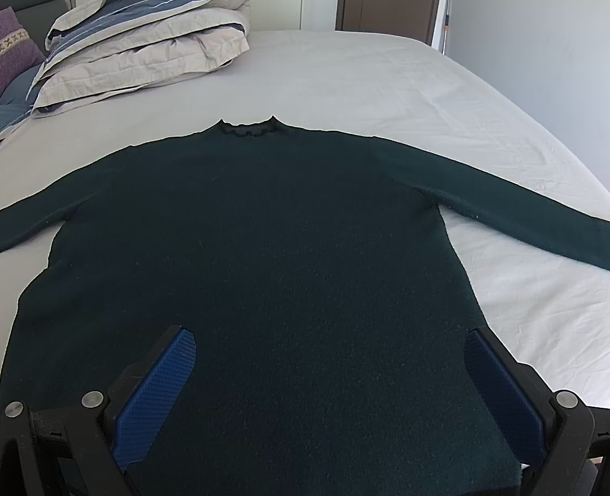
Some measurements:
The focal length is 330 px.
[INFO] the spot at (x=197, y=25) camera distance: 74 centimeters.
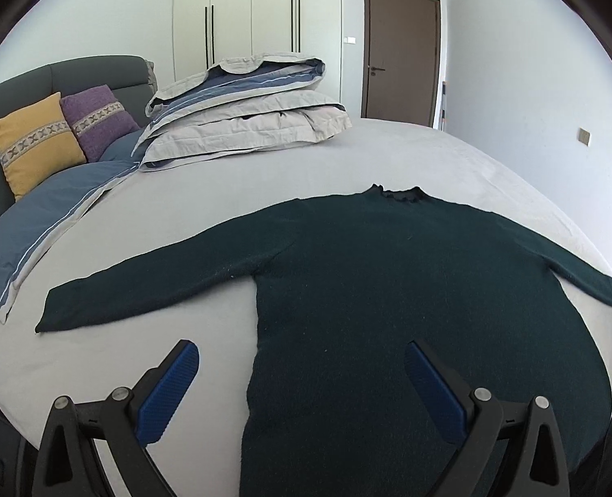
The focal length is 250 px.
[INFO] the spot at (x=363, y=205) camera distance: 43 centimeters.
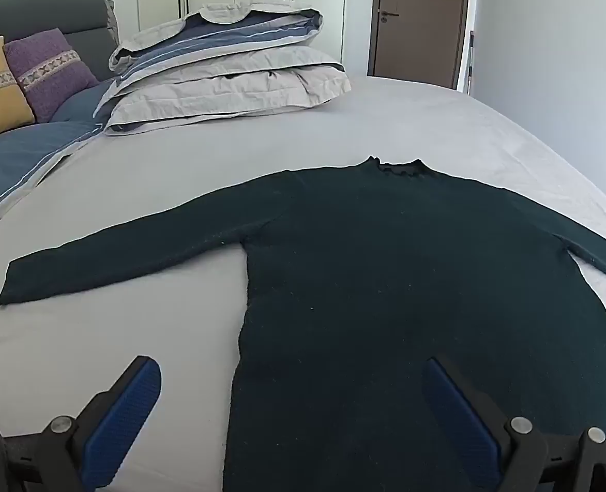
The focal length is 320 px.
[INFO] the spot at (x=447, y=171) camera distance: 60 centimeters.
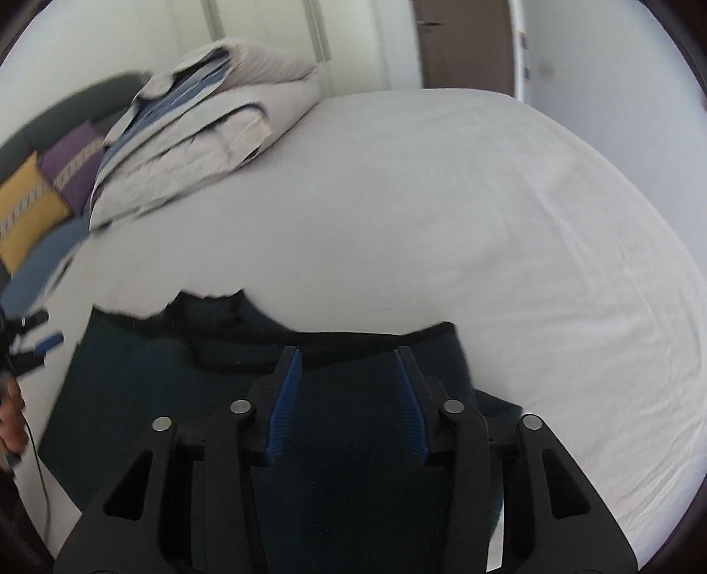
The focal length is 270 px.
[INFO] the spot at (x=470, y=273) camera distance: 25 centimeters.
